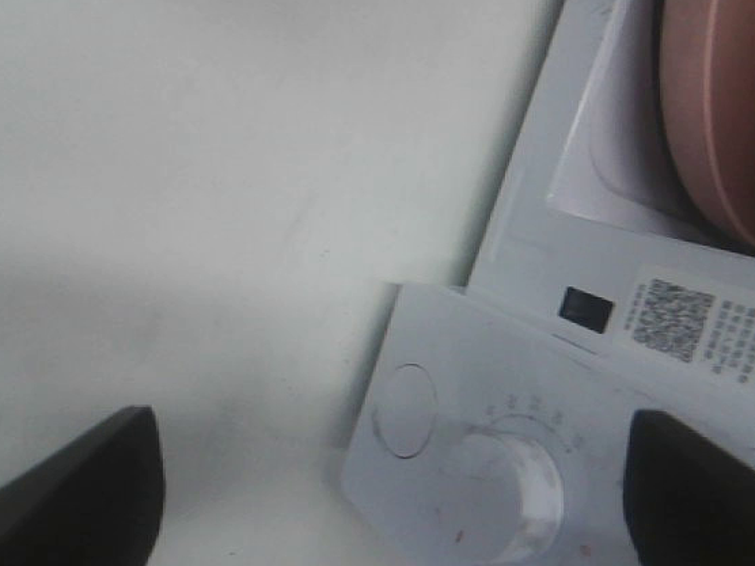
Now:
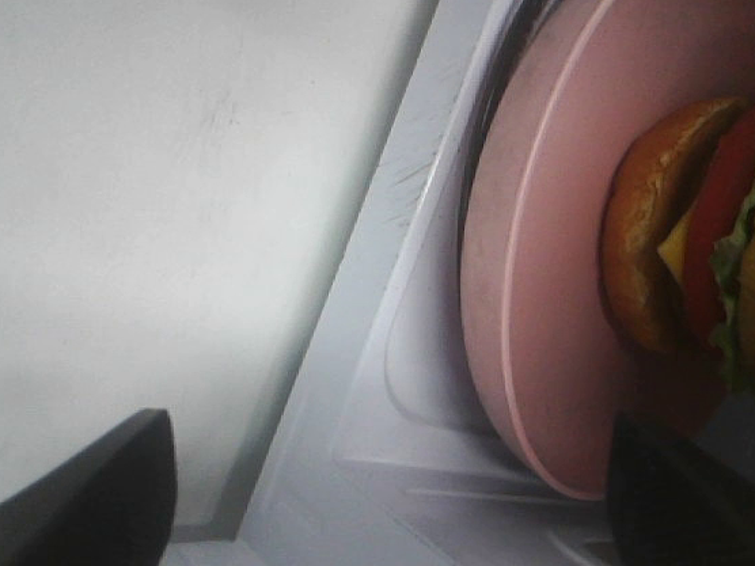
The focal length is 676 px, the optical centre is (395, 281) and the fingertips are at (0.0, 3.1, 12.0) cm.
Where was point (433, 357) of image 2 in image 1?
[629, 150]
